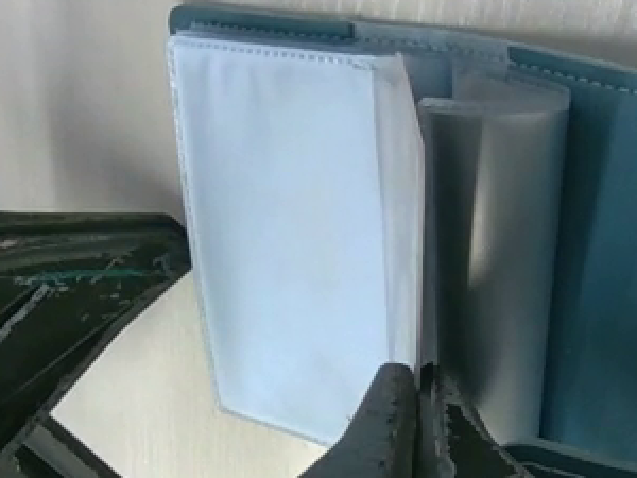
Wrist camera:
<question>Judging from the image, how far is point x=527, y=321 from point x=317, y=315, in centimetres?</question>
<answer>I get 5.3 centimetres.</answer>
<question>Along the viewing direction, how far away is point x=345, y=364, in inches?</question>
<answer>Roughly 7.8 inches.</answer>
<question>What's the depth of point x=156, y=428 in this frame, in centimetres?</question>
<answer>It's 29.8 centimetres away.</answer>
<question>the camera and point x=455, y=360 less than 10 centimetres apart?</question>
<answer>no</answer>
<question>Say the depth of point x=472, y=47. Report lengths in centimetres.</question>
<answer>16.9 centimetres from the camera.</answer>
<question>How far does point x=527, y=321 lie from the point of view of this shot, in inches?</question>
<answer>6.3 inches, roughly.</answer>
